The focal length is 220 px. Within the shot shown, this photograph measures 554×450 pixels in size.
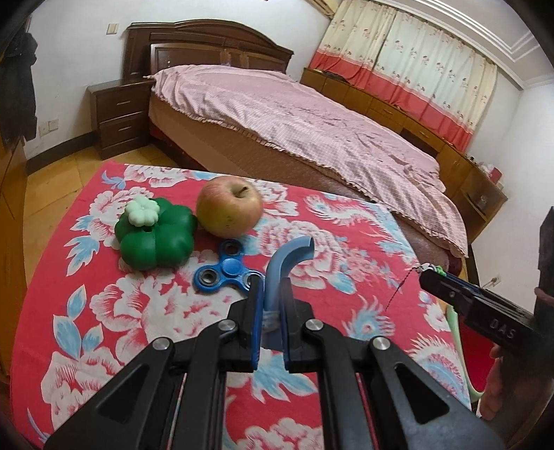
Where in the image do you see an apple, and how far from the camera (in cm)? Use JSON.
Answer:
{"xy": [228, 204], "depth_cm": 20.5}

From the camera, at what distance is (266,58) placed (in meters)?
1.932

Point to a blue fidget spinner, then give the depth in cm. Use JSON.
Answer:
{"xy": [225, 271], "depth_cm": 20.2}

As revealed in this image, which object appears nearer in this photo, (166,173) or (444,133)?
(166,173)

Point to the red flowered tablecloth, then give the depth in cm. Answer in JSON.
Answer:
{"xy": [100, 311], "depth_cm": 13.5}

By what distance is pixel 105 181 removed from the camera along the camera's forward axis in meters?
0.248

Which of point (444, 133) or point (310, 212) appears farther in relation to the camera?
point (444, 133)

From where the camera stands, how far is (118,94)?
0.883 meters

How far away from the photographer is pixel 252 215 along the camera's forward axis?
0.217 meters

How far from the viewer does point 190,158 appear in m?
1.097

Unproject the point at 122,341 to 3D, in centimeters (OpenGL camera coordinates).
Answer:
(-13.0, -9.8, -12.8)

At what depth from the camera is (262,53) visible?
1.869m

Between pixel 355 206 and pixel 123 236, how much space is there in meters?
0.371

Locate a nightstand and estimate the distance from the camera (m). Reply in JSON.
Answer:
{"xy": [118, 116], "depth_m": 0.987}

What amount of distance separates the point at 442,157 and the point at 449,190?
445mm

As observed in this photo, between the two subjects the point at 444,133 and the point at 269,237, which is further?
the point at 444,133

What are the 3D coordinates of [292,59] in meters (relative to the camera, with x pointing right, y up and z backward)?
(0.229, 2.304, -2.341)

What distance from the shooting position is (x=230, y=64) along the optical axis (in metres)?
1.614

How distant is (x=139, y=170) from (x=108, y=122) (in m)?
1.229

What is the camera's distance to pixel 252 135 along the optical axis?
0.795 m

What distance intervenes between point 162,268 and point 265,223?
142 mm
